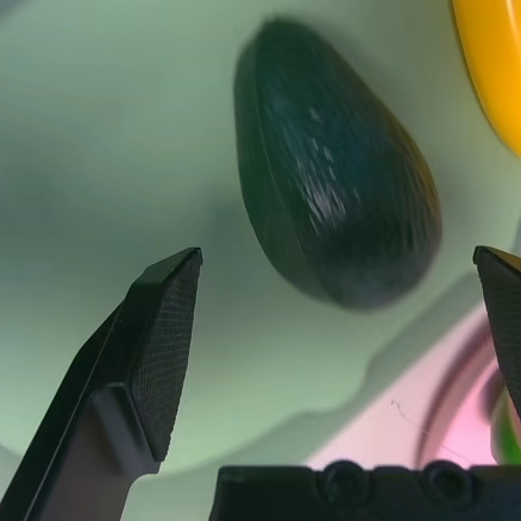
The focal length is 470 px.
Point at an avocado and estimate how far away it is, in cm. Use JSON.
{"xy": [343, 202], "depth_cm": 13.6}
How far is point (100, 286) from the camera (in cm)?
15.6
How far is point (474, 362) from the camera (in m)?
0.225
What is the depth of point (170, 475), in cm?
18.2
